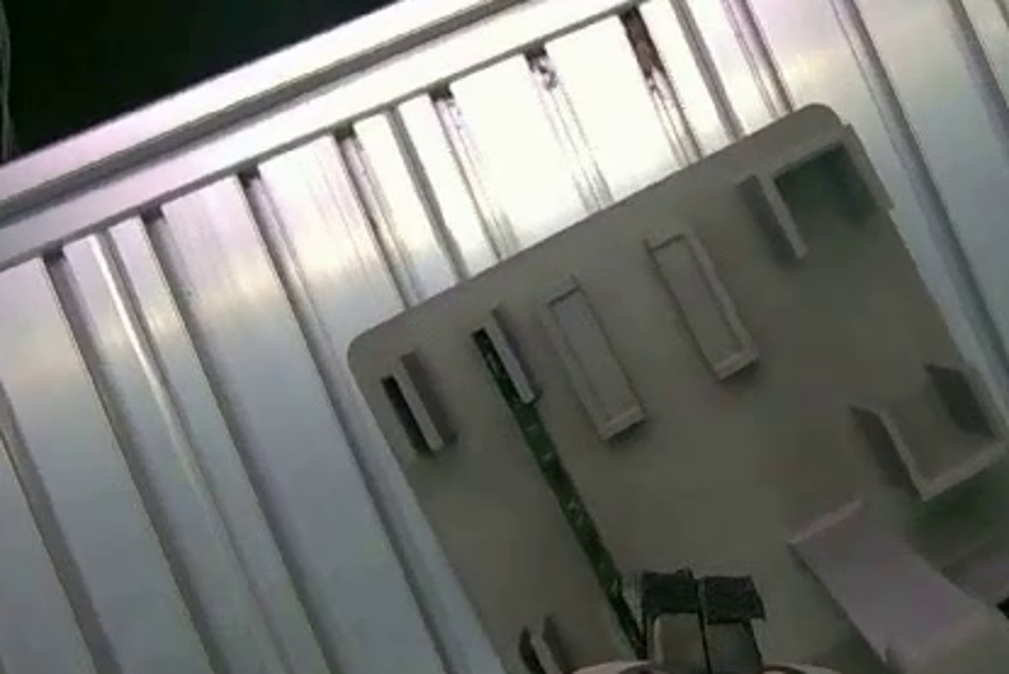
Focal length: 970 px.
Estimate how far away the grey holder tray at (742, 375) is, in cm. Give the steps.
True size ≈ 19.8 cm
Edge pixels: (487, 627), (975, 380)
Size in pixels = √((975 - 487)² + (627 - 380)²) = 547 px
Depth = focal length · true size / size in pixels = 970 · 19.8 / 547 = 35.1 cm
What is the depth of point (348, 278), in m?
0.368
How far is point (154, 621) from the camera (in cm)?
35.9
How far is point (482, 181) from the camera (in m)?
0.374
